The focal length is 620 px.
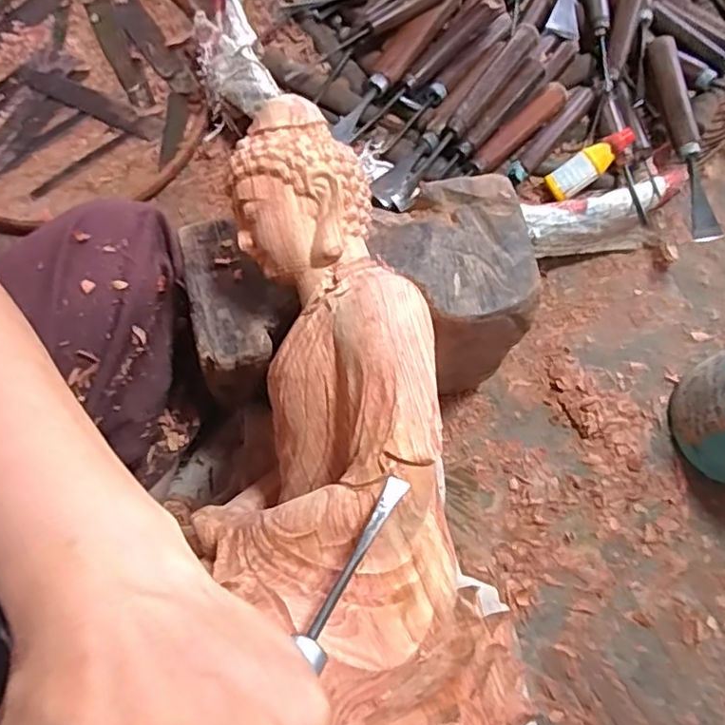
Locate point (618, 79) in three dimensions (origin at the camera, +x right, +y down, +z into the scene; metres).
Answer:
(0.216, -0.240, 0.520)

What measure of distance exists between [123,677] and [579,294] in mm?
471

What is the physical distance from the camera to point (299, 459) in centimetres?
29.7

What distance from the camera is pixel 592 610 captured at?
454 mm

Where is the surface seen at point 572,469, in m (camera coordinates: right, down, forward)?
(0.165, 0.084, 0.481)

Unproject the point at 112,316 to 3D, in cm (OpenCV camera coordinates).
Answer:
(-15.6, -2.8, 38.8)

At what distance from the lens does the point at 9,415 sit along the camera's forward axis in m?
0.197

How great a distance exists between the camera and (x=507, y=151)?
1.620ft

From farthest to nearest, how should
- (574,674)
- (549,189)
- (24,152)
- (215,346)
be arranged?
(24,152) → (549,189) → (574,674) → (215,346)

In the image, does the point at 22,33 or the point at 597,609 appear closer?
the point at 597,609

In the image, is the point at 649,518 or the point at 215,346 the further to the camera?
the point at 649,518

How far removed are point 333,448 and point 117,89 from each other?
0.480 m

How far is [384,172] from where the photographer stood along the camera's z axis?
483 mm

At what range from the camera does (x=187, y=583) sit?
0.584 feet

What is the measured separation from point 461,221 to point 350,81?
23.5cm

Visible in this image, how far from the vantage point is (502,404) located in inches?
19.60

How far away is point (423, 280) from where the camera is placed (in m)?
0.354

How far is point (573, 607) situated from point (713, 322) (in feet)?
0.873

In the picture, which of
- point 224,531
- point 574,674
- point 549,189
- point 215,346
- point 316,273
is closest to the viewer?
point 224,531

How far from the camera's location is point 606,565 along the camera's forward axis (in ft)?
1.517

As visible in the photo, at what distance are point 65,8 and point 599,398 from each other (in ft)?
2.049

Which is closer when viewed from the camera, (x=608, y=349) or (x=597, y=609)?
(x=597, y=609)

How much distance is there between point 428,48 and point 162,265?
28.0 centimetres
